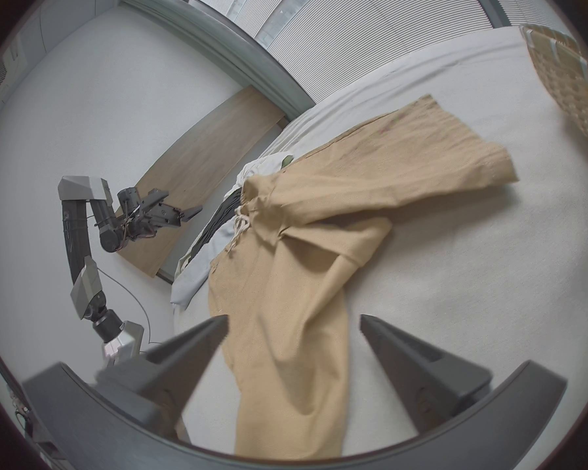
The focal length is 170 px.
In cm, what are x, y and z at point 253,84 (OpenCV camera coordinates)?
(-31.7, -118.6, 104.7)

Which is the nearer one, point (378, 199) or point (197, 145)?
point (378, 199)

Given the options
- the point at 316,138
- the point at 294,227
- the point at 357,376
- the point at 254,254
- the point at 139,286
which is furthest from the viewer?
the point at 139,286

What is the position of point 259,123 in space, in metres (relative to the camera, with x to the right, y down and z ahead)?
(-0.261, -0.847, 1.131)

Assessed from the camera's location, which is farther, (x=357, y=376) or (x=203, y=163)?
(x=203, y=163)

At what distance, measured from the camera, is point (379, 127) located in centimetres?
21.7

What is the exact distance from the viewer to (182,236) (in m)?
0.890

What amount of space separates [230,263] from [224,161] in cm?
91.5

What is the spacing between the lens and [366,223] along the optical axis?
4.73 inches

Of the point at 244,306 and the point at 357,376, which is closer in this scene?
the point at 357,376

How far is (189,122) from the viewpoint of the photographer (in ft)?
2.904

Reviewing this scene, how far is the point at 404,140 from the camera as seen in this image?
0.167 metres

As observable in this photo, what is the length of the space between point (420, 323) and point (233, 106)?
145.5 centimetres

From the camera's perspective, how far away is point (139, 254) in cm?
72.4

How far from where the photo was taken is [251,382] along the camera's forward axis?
122 mm

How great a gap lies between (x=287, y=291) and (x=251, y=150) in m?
1.242

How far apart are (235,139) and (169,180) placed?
0.513 meters

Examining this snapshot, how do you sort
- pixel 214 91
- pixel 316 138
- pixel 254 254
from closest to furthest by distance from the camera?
pixel 254 254 → pixel 316 138 → pixel 214 91

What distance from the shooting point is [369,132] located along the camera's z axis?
234 millimetres

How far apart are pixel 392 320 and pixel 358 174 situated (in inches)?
6.81

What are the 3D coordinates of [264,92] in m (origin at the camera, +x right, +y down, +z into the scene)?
(-0.235, -1.133, 1.094)

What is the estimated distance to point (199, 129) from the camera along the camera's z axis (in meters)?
0.902

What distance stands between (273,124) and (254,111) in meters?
0.176
